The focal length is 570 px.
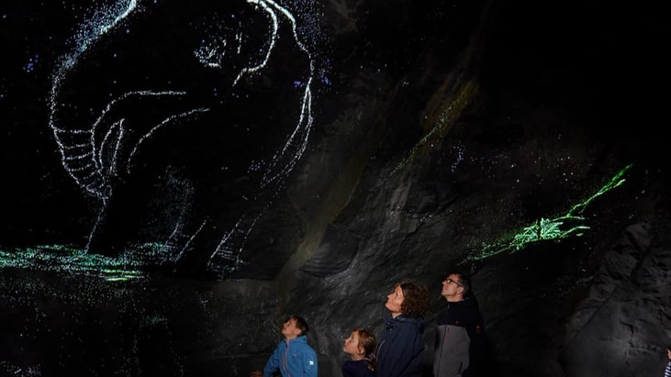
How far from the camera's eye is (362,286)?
20.4ft

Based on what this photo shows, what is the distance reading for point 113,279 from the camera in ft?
16.9

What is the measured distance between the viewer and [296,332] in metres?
4.58

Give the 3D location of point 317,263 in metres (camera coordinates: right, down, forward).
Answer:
(-0.19, 0.76, 5.78)

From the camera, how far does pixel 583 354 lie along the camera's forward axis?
8.52m

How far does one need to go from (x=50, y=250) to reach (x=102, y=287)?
635 mm

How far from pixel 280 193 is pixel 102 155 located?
1.59 metres

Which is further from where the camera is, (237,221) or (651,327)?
(651,327)

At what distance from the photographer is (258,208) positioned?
16.6ft

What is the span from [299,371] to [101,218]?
1.96 m

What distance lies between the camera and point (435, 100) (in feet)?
15.1

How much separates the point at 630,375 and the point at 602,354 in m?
0.43

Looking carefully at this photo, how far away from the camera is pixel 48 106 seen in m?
3.44

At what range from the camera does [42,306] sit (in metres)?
4.73

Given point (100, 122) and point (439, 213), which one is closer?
point (100, 122)

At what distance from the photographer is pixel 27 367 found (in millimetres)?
4564

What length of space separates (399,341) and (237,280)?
2.58m

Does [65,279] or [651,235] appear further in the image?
[651,235]

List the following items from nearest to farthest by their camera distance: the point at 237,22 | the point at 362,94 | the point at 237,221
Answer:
the point at 237,22 → the point at 362,94 → the point at 237,221

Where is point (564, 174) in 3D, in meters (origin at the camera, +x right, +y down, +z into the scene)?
(2.25, -0.14, 5.69)

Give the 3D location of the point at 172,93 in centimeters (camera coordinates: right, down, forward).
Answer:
(-106, -62, 367)

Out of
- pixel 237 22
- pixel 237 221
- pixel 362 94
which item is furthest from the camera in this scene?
pixel 237 221

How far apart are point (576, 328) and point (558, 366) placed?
813mm
